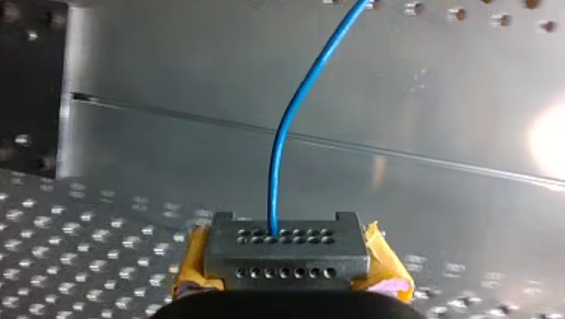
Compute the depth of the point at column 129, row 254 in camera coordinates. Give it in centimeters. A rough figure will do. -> Approximately 27 centimeters.
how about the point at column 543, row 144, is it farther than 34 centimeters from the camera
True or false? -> False.
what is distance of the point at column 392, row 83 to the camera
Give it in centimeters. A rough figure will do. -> Approximately 23 centimeters.
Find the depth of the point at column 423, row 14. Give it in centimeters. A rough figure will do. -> Approximately 22 centimeters.
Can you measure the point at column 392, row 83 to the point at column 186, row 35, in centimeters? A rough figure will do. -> Approximately 11 centimeters.
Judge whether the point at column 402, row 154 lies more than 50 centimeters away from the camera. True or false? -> False.
